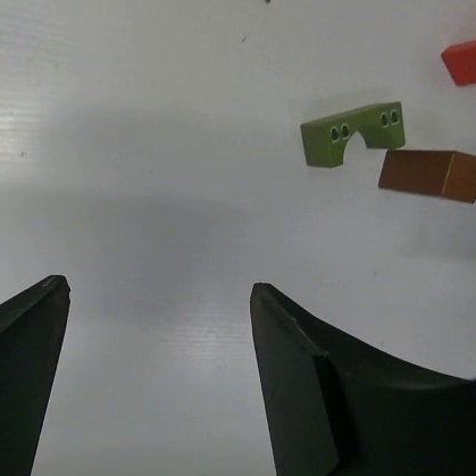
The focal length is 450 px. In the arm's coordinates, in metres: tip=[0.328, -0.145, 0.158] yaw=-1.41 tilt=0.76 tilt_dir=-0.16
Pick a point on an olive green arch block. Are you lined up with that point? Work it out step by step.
Olive green arch block: pixel (377, 120)
Where the gripper would land if it went straight down: (102, 226)
Gap right in the picture: about 0.176 m
Gap up in the picture: about 0.070 m
Picture right, in the arm's axes = (cos(yaw), sin(yaw)) = (cos(-1.41), sin(-1.41)) = (0.160, -0.987)
Picture up, in the arm's axes = (-sin(yaw), cos(yaw)) = (0.987, 0.160)
Move = gap right * picture right + gap up * picture up = 0.176 * (0.160, -0.987) + 0.070 * (0.987, 0.160) = (0.097, -0.163) m
New position = tip + move = (0.328, -0.145) + (0.097, -0.163) = (0.425, -0.308) m
Length of the move = sqrt(0.097^2 + (-0.163)^2) = 0.190 m
Lined up (within 0.02 m)? 0.190 >= 0.02, so no
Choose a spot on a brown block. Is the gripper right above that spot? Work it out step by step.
Brown block: pixel (449, 174)
Where the gripper would land if it went straight down: (102, 226)
Gap right in the picture: about 0.209 m
Gap up in the picture: about 0.035 m
Picture right, in the arm's axes = (cos(yaw), sin(yaw)) = (cos(-1.41), sin(-1.41)) = (0.160, -0.987)
Picture up, in the arm's axes = (-sin(yaw), cos(yaw)) = (0.987, 0.160)
Move = gap right * picture right + gap up * picture up = 0.209 * (0.160, -0.987) + 0.035 * (0.987, 0.160) = (0.068, -0.201) m
New position = tip + move = (0.328, -0.145) + (0.068, -0.201) = (0.396, -0.346) m
Length of the move = sqrt(0.068^2 + (-0.201)^2) = 0.212 m
Lined up (within 0.02 m)? 0.212 >= 0.02, so no
